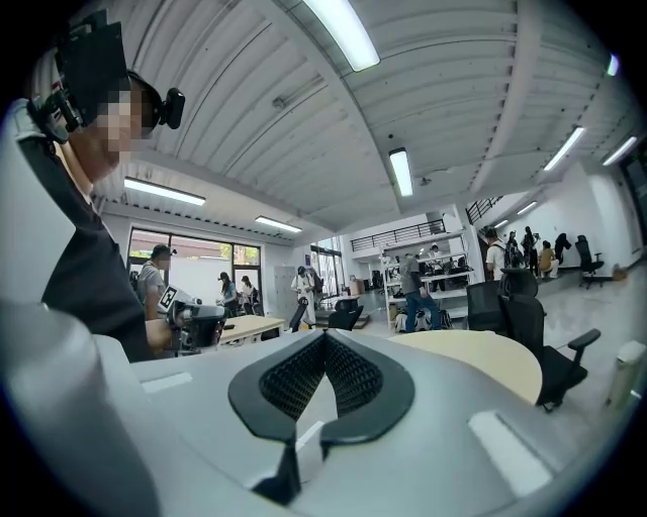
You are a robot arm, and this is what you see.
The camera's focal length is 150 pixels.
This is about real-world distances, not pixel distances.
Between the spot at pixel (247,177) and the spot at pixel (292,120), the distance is 1160 mm.
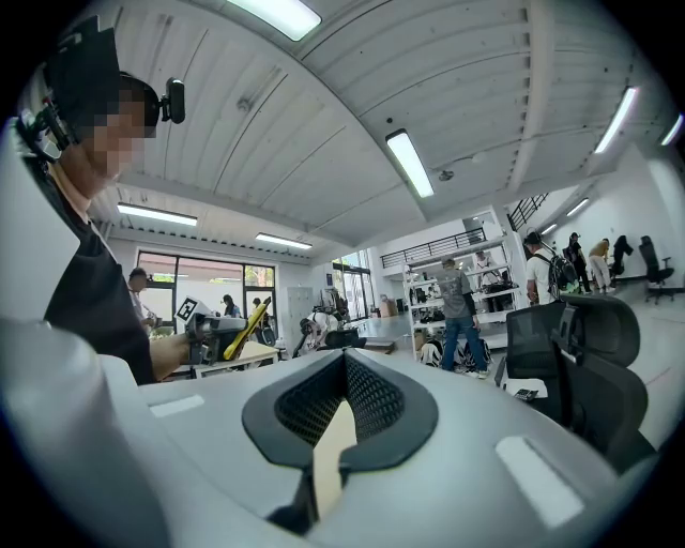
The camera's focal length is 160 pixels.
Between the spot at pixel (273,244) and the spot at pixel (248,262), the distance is 925 mm.
